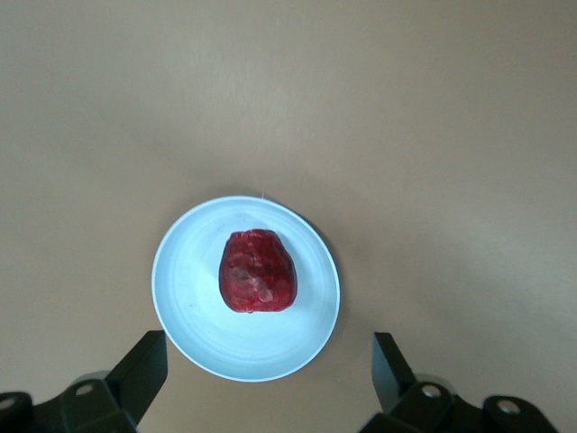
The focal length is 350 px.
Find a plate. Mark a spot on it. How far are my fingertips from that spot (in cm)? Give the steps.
Where the fingertips would meet: at (269, 352), depth ~ 16.4 cm
Plate: at (259, 346), depth ~ 38.1 cm
Ahead = object depth - fingertip depth = 38.1 - 16.4 = 21.7 cm
Right of the fingertips ~ -2.5 cm
Down from the fingertips ~ 7.6 cm
Straight-line distance = sqrt(ahead**2 + right**2 + down**2) = sqrt(21.7**2 + (-2.5)**2 + 7.6**2) = 23.1 cm
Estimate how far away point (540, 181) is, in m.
0.329
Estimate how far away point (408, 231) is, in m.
0.352
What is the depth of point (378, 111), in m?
0.339
